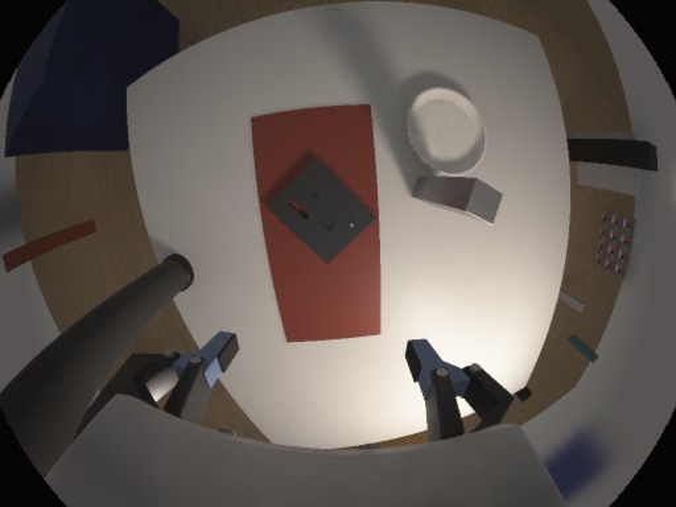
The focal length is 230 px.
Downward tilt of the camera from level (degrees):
72
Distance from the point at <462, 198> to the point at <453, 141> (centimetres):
22
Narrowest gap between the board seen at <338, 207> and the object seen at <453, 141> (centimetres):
14
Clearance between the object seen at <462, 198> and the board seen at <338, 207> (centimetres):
8
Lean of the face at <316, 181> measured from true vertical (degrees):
90
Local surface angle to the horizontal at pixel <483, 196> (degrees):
0
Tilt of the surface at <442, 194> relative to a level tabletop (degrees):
90
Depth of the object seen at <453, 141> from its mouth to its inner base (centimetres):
2
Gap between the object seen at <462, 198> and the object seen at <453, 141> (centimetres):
2
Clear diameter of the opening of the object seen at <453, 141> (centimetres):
18
